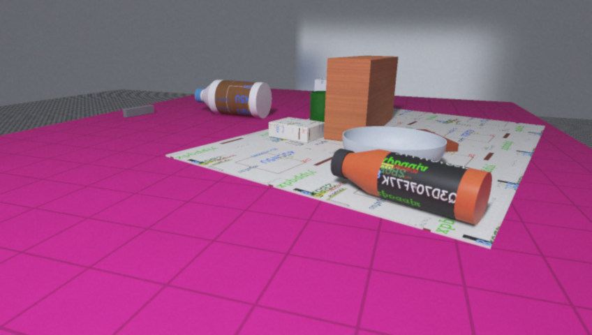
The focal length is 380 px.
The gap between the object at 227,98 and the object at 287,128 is 0.11 m.
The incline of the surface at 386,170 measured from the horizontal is 62 deg.
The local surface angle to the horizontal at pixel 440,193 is 82 deg.
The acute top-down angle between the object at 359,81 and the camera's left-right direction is 66 deg.
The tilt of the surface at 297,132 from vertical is 0 deg.
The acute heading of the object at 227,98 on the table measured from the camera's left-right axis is 22 deg.
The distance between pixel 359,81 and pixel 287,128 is 0.13 m.
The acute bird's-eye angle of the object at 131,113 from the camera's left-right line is 61 deg.
